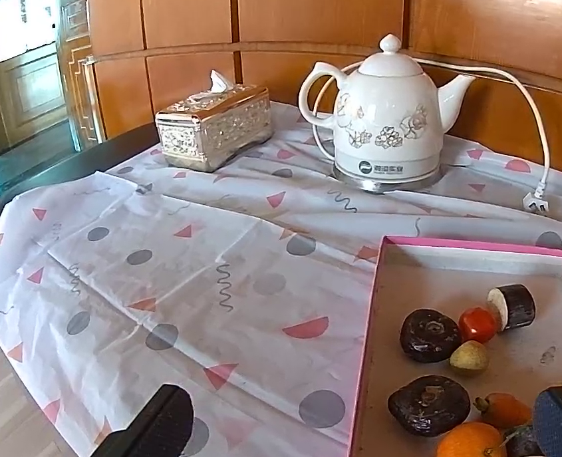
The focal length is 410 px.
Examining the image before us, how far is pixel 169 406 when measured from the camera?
3.81 inches

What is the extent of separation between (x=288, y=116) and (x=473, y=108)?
0.348m

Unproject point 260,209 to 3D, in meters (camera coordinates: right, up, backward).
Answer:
(-0.026, 0.023, -0.508)

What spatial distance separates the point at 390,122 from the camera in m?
0.472

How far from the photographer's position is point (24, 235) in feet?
1.670

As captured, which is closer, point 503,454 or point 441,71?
point 503,454

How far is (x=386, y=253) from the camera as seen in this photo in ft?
1.221

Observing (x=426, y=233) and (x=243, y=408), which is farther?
(x=426, y=233)

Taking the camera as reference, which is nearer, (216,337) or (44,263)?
(216,337)

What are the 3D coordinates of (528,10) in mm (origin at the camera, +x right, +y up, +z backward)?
(314, 311, -424)

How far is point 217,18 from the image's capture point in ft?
2.633

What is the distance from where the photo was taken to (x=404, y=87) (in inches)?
18.32

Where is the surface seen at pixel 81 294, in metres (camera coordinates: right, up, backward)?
(-0.215, -0.063, -0.394)

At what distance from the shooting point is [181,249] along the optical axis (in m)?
0.449

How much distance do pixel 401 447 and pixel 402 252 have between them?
0.640 ft

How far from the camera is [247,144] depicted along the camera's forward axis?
68.4 cm

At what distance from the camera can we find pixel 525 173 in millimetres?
497

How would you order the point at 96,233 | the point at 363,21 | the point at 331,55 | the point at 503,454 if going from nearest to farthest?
the point at 503,454, the point at 96,233, the point at 363,21, the point at 331,55

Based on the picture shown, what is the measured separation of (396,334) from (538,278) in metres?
0.163

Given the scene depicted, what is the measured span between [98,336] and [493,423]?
12.87 inches

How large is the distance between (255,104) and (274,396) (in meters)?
0.516

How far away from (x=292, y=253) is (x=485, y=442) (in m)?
0.272

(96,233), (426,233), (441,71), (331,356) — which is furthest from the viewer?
(441,71)
